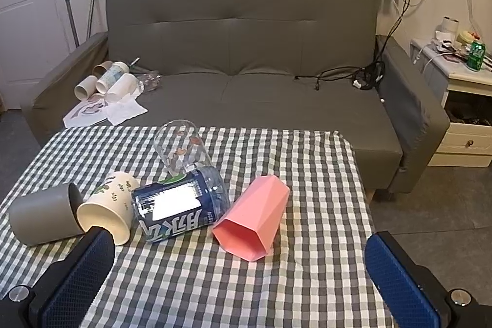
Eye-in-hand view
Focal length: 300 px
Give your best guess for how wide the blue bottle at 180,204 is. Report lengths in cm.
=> 6.6 centimeters
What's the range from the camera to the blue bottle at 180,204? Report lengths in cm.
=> 33.0 centimeters
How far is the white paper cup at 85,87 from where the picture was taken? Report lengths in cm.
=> 108.2 centimeters
